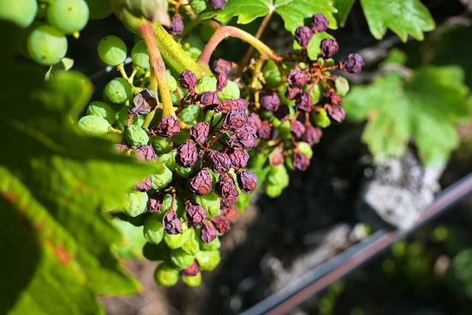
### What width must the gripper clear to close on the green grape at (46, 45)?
I'd say 15 millimeters.

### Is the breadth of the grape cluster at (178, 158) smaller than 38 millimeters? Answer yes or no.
No

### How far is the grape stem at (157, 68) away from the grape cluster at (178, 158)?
That's roughly 38 millimeters.

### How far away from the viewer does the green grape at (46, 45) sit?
I'd say 328 millimeters.

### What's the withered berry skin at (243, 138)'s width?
roughly 9 millimeters

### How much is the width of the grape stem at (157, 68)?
Probably around 6 millimeters.

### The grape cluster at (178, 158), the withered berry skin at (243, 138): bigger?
The grape cluster is the bigger object.

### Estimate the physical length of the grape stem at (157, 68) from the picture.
close to 39 millimeters

